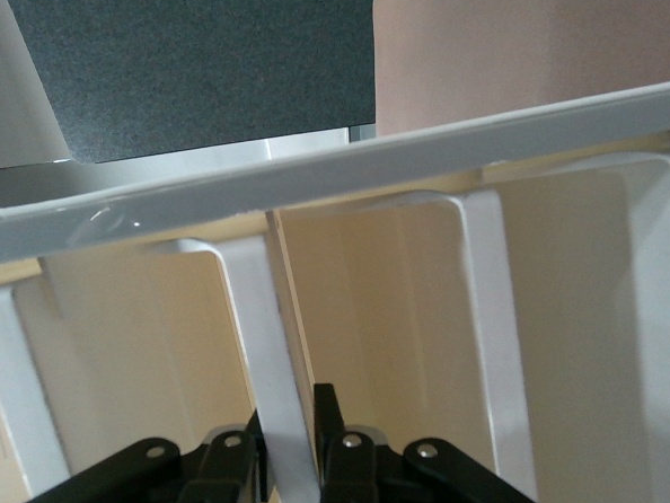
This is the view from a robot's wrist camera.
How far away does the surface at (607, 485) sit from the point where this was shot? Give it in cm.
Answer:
I'd say 20.7cm.
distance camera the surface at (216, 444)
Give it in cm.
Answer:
Its depth is about 11.6cm.
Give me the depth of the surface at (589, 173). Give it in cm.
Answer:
It's roughly 16.7cm from the lens.
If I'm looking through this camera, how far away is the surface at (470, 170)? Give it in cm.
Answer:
12.0cm.
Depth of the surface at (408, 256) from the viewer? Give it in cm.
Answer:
Somewhere near 17.0cm.
